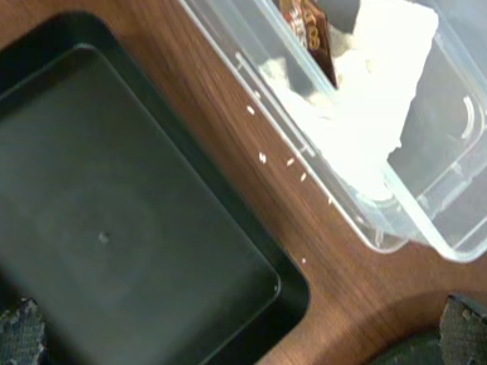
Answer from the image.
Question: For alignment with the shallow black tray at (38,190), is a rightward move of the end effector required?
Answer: No.

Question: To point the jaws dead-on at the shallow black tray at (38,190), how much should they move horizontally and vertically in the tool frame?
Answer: Go 15.1cm to the left and 6.9cm down.

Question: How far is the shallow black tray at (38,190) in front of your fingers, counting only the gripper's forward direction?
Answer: 19.1cm more.

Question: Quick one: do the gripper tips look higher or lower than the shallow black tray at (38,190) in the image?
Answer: The gripper tips are lower in the image.

